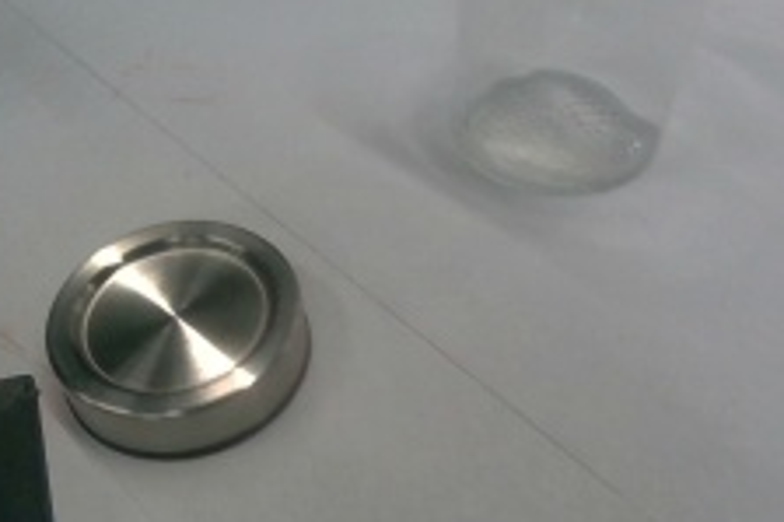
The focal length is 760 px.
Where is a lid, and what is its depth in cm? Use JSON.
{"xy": [176, 338], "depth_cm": 20.7}
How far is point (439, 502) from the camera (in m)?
0.19
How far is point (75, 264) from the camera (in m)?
0.25
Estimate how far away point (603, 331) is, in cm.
22.3
